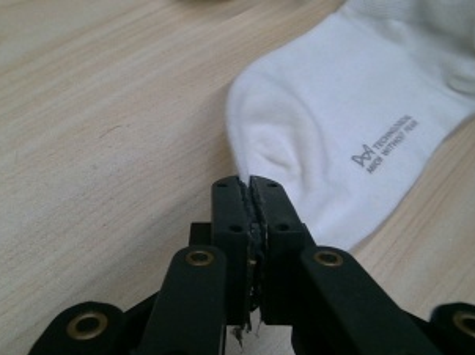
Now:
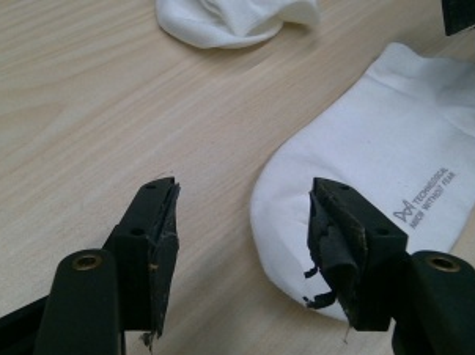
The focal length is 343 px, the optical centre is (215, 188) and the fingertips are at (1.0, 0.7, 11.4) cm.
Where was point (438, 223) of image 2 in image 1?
[395, 169]
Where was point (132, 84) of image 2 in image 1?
[91, 20]
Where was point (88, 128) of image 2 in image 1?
[33, 66]
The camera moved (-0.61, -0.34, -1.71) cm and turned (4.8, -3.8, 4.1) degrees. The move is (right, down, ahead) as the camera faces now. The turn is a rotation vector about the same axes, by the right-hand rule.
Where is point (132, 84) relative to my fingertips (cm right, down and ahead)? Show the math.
In image 1: (91, 20)
Lens distortion: small
Corrected for the turn = (91, 20) rotated by (-4.8, 3.8, -4.1) degrees = (110, 65)
Shift in x = 110 - 132 = -22 px
Pixels from centre = 110 - 215 = -105 px
Depth = (focal length * move right - pixels from centre * move ahead) / shift = (343 * (-0.61) - (-105) * (-1.71)) / (-22) = (-209.23 - 179.55) / (-22) = -388.78 / (-22) = 17.7 cm
Right of the camera = (x - centre x) * depth / focal length = (132 - 215) * 17.7 / 343 = -4.3 cm
Down from the camera = (y - centre y) * depth / focal length = (84 - 188) * 17.7 / 343 = -5.4 cm
Offset = (right, down, depth) - fingertips = (-4.3, -5.4, 17.7) - (1.0, 0.7, 11.4) = (-5.3, -6.1, 6.3) cm
Between the fingers? no
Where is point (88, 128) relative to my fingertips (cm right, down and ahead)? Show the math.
In image 1: (33, 66)
Lens distortion: small
Corrected for the turn = (33, 66) rotated by (-4.8, 3.8, -4.1) degrees = (58, 112)
Shift in x = 58 - 88 = -30 px
Pixels from centre = 58 - 215 = -157 px
Depth = (focal length * move right - pixels from centre * move ahead) / shift = (343 * (-0.61) - (-157) * (-1.71)) / (-30) = (-209.23 - 268.47) / (-30) = -477.7 / (-30) = 15.9 cm
Right of the camera = (x - centre x) * depth / focal length = (88 - 215) * 15.9 / 343 = -5.9 cm
Down from the camera = (y - centre y) * depth / focal length = (128 - 188) * 15.9 / 343 = -2.8 cm
Offset = (right, down, depth) - fingertips = (-5.9, -2.8, 15.9) - (1.0, 0.7, 11.4) = (-6.9, -3.5, 4.5) cm
Between the fingers? no
